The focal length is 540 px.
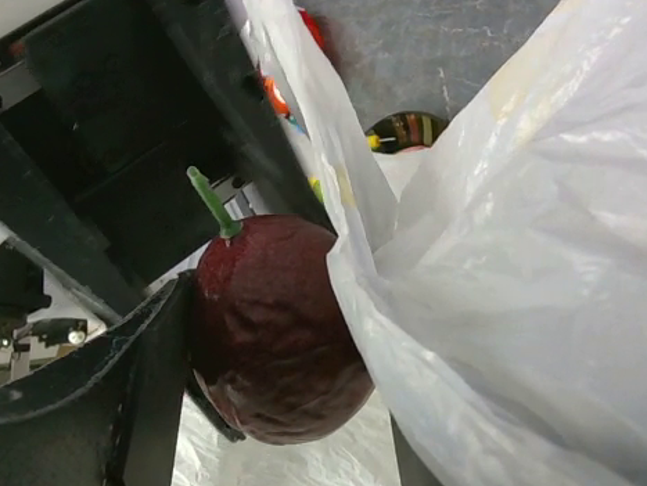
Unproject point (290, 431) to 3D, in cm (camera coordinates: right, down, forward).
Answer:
(-0.8, 4.6, 13.4)

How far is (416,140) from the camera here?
1.574 feet

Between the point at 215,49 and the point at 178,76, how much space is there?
2.0cm

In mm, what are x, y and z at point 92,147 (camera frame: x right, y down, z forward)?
(-74, -30, 167)

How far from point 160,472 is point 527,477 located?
3.06 inches

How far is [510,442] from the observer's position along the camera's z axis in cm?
6.4

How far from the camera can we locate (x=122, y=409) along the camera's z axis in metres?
0.086

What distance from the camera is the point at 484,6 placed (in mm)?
449

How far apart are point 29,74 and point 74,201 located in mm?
43

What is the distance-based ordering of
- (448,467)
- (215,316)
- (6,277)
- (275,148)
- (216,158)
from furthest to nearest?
(6,277)
(216,158)
(275,148)
(215,316)
(448,467)

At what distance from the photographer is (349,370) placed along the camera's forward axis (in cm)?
13.3

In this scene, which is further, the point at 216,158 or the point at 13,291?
the point at 13,291

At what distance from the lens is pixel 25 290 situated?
490 mm

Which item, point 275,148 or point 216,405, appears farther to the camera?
point 275,148

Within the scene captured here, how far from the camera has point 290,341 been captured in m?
0.128

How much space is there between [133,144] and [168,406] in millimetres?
93

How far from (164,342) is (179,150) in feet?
0.293

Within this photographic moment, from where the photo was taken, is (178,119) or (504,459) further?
(178,119)

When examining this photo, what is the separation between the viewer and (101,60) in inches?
6.03

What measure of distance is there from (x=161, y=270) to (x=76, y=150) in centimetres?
5.8

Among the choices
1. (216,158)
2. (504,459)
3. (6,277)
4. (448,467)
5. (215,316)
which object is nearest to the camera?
(504,459)

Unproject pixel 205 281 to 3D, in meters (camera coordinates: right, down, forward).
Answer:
(-0.030, 0.010, 0.136)

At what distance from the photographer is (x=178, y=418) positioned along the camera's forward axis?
12.6 cm
